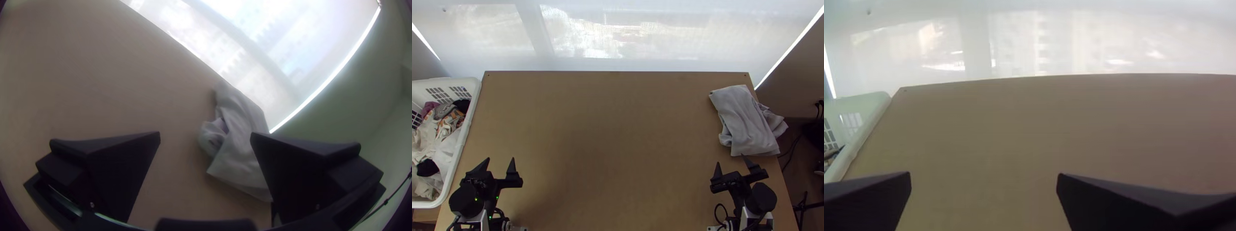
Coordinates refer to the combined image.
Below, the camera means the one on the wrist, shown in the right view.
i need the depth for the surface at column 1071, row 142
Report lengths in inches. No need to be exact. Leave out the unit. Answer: 14
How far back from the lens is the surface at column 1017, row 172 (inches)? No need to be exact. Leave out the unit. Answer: 12
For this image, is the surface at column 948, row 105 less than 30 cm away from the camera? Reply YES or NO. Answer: NO.
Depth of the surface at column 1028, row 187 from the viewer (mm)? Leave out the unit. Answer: 282
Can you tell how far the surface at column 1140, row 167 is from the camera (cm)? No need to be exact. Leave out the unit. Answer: 30
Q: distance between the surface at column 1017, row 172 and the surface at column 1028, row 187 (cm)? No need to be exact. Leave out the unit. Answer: 3
